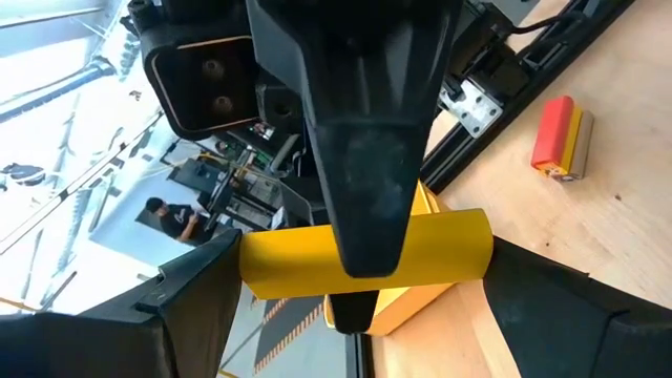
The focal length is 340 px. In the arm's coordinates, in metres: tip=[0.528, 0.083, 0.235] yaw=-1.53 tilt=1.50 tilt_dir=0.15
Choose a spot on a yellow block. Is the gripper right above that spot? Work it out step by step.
Yellow block: at (441, 252)
Where the gripper would land: (370, 251)
Gap right in the picture ≈ 0.015 m
Gap up in the picture ≈ -0.006 m
Picture right, in the arm's axes = (cos(yaw), sin(yaw)) = (cos(-1.53), sin(-1.53)) = (0.041, -0.999)
Picture up, in the arm's axes = (-sin(yaw), cos(yaw)) = (0.999, 0.041)
Move = gap right * picture right + gap up * picture up = 0.015 * (0.041, -0.999) + (-0.006) * (0.999, 0.041) = (-0.005, -0.015) m
Goal = tip + move = (0.528, 0.083) + (-0.005, -0.015) = (0.523, 0.068) m
Length of the move = sqrt((-0.005)^2 + (-0.015)^2) = 0.016 m
Lined up (within 0.02 m)? 0.016 < 0.02, so yes
